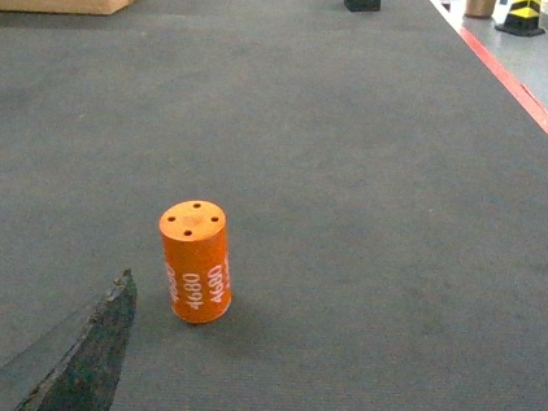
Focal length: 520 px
Q: How much jaw opening does the small orange cylindrical cap require? Reply in plain English.
A: The small orange cylindrical cap has a width of 1.7 in.
Q: Give me the range from the camera to the small orange cylindrical cap. Reply in plain English.
A: The distance between the camera and the small orange cylindrical cap comes out to 13.8 in.
Q: how long is the thing, the small orange cylindrical cap
Reply in plain English.
A: The overall length of the small orange cylindrical cap works out to 3.6 in.
